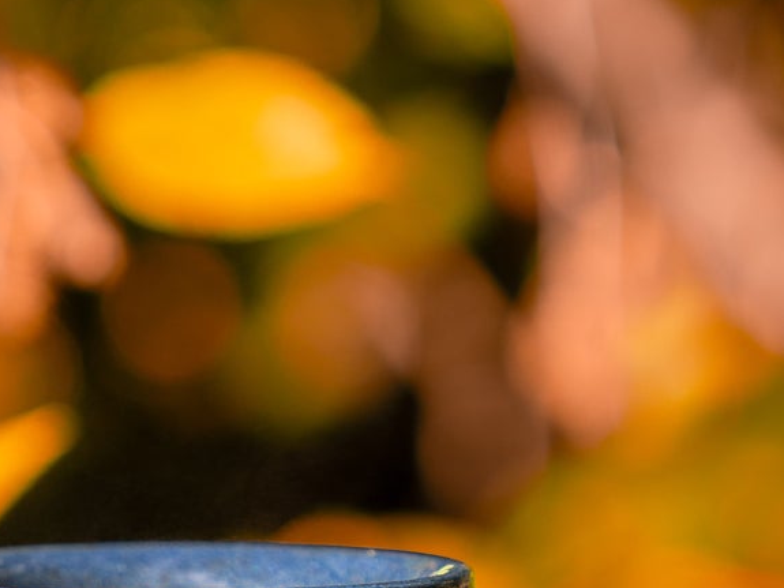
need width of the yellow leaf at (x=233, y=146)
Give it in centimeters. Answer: About 3.3 cm
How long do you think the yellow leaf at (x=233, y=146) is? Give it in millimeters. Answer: About 57 mm
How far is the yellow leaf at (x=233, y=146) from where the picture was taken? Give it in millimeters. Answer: About 666 mm
